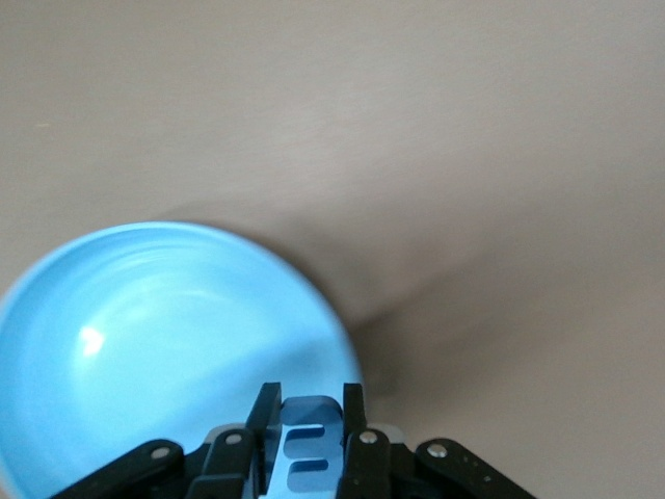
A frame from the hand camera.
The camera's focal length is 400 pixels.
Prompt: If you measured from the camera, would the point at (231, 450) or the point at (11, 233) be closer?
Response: the point at (231, 450)

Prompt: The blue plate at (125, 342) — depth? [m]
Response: ~0.222 metres

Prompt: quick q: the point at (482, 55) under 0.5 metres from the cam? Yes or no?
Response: yes

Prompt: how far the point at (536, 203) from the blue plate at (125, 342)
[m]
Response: ~0.238 metres

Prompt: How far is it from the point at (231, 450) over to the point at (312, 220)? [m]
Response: ~0.130 metres

